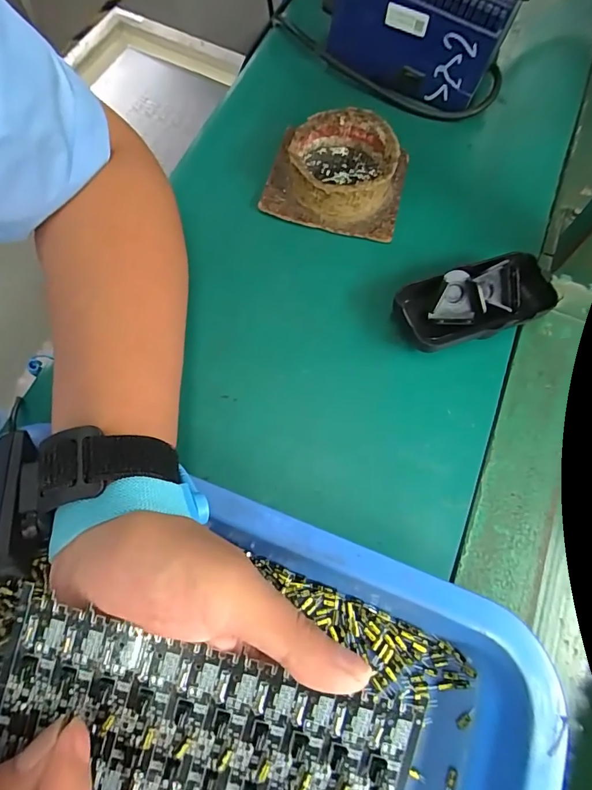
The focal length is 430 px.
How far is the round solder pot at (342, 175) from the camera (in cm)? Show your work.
Edges: (276, 154), (402, 185)
True size ~ 10.5 cm
Apparent size = sqrt((402 - 276)**2 + (185 - 154)**2) = 130 px
Distance from the camera = focal length * true size / apparent size = 430 * 10.5 / 130 = 34.7 cm
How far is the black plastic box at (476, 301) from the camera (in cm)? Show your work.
Edges: (399, 328), (546, 278)
True size ~ 11.2 cm
Apparent size = sqrt((546 - 399)**2 + (328 - 278)**2) = 155 px
Distance from the camera = focal length * true size / apparent size = 430 * 11.2 / 155 = 31.1 cm
